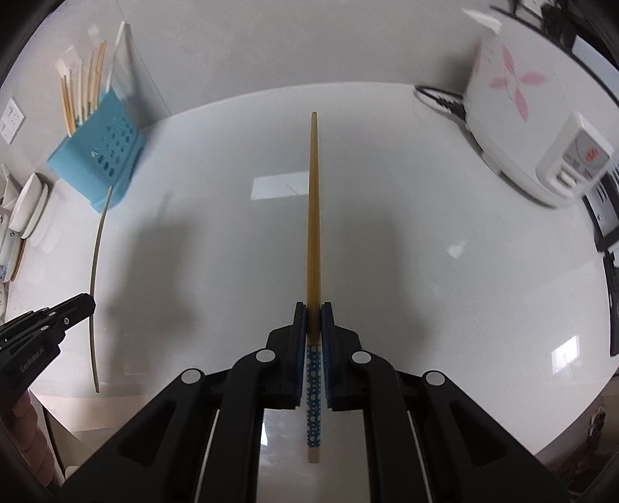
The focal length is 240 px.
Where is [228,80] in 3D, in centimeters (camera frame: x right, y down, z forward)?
(-13.8, -27.2, 28.9)

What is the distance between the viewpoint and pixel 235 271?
0.661ft

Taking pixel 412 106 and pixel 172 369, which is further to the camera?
pixel 412 106

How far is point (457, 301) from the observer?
176mm

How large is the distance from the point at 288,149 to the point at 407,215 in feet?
0.50

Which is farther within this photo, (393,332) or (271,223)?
(271,223)

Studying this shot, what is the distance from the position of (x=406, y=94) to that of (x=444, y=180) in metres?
0.18

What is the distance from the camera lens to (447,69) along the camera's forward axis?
26.5cm

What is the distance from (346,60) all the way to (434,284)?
1.100ft

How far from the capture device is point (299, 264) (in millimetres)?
200

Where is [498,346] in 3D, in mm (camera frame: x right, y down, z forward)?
(165, 85, 154)

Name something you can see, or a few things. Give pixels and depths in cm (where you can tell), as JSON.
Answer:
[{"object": "white rice cooker", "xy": [518, 128]}, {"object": "darker chopstick", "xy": [313, 216], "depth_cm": 13.9}]

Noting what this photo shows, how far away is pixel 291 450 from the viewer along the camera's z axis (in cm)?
13.8

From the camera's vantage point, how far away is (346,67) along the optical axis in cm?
28.5

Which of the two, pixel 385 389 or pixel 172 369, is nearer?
pixel 385 389

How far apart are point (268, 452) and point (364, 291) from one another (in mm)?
158

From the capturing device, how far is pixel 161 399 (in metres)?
0.05

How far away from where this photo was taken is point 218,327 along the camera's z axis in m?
0.18
